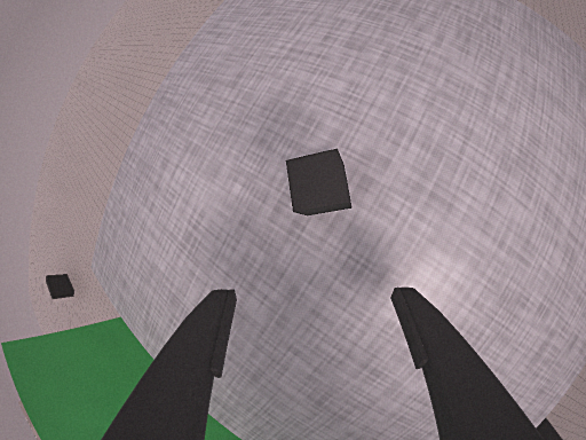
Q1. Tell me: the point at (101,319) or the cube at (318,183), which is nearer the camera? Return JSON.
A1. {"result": "cube at (318,183)"}

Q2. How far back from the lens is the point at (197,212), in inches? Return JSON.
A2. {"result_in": 9.9}

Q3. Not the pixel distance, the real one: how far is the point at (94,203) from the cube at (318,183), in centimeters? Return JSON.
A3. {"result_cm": 203.7}

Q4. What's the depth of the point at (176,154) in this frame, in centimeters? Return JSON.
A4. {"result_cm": 26.8}

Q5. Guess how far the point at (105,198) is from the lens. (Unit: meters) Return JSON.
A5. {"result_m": 1.379}

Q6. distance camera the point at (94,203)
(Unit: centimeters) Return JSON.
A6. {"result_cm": 144.7}

